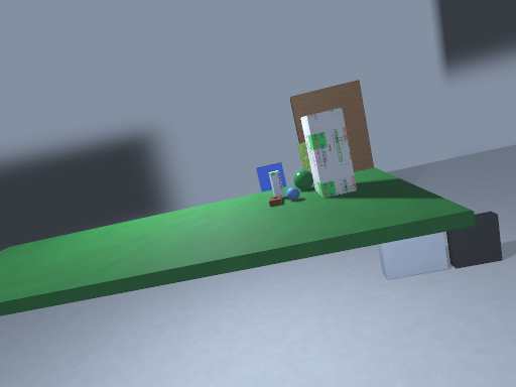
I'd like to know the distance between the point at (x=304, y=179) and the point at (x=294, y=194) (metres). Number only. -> 0.111
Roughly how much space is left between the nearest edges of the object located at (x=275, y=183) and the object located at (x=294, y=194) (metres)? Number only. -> 0.059
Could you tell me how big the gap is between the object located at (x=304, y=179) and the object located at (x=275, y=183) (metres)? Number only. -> 0.048
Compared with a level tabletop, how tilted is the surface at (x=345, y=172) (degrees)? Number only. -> 90
